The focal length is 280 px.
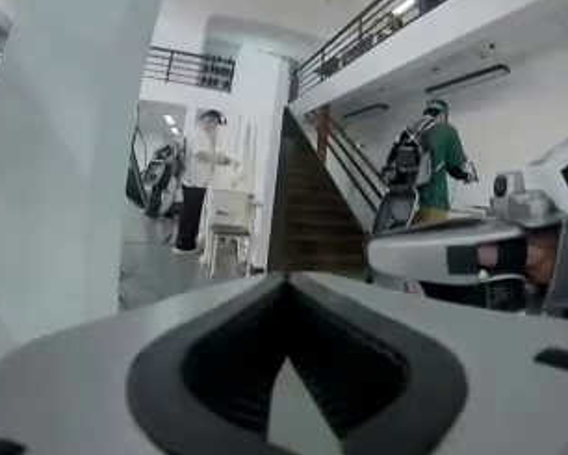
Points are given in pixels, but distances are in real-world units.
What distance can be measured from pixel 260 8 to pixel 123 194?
6.992 metres

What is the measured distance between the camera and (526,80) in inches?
96.60

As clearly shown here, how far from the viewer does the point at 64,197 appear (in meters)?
0.387

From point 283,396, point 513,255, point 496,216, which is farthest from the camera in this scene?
point 283,396

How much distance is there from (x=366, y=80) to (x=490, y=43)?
1730 millimetres

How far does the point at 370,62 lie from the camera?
335.0cm

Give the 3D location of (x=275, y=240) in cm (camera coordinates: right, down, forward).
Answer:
(-8.0, 12.7, 276.0)

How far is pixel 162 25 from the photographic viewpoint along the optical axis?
201.97 inches

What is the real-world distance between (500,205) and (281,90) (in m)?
2.633

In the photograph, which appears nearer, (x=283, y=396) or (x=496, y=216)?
(x=496, y=216)

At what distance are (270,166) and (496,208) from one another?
2473 millimetres

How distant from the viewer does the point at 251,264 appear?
275.4 centimetres

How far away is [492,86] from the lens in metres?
2.876

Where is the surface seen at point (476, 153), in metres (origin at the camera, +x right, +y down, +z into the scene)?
(2.659, -0.870, 3.336)

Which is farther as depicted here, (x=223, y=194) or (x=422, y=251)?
(x=223, y=194)

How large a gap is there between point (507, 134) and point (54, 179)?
4170 millimetres

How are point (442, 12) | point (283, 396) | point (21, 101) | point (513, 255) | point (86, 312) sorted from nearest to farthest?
point (513, 255) → point (21, 101) → point (86, 312) → point (283, 396) → point (442, 12)

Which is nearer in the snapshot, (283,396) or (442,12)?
(283,396)

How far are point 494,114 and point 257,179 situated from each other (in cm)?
318.6

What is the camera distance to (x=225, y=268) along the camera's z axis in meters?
2.851

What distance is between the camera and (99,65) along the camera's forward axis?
0.354 meters

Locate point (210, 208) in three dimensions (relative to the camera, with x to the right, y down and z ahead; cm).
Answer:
(-74.5, -17.1, 283.6)

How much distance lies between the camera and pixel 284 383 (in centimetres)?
128.4
